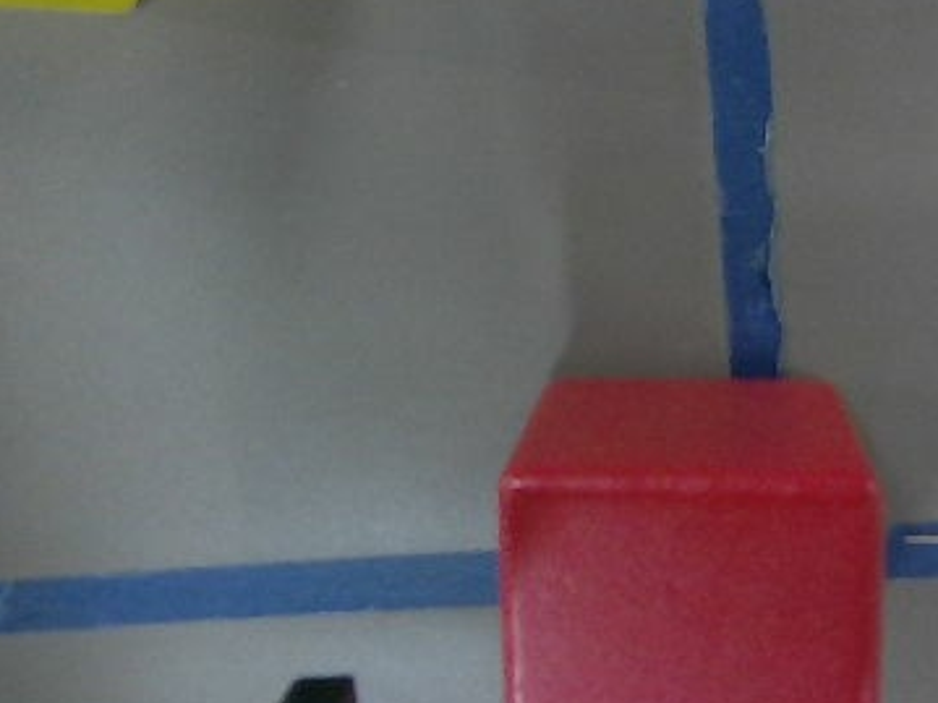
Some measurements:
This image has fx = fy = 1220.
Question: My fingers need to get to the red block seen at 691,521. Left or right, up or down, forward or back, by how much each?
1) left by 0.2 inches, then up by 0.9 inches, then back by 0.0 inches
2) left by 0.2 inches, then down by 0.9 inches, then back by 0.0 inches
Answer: 1

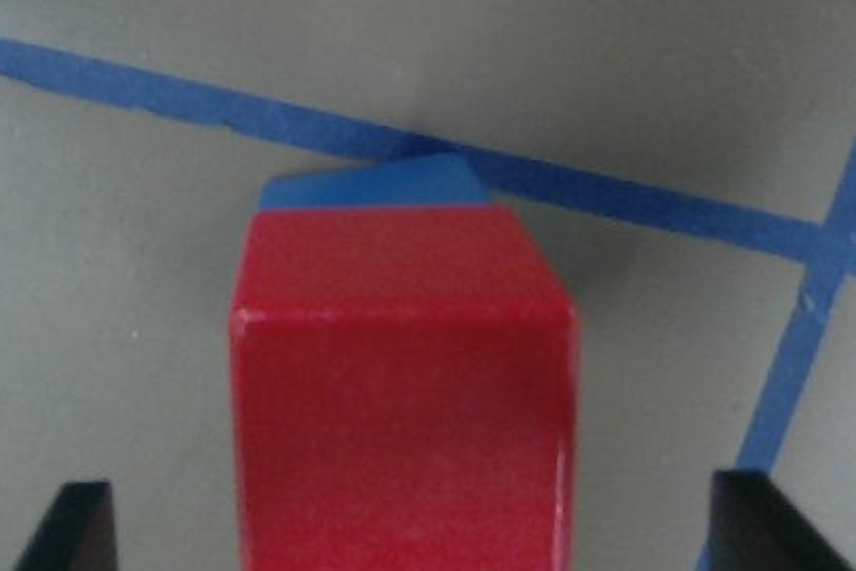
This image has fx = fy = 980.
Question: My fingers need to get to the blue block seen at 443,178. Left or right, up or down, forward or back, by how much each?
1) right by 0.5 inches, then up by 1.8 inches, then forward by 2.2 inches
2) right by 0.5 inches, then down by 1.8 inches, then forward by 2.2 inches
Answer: 1

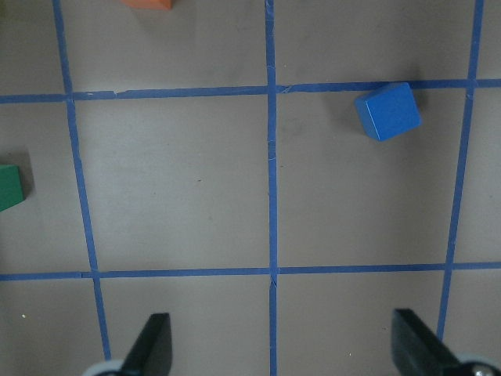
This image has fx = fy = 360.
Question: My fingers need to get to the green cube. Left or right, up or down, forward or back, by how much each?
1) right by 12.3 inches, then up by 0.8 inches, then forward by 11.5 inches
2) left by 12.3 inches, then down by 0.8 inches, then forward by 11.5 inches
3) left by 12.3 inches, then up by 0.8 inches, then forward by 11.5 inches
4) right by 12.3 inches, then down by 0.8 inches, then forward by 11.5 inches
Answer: 3

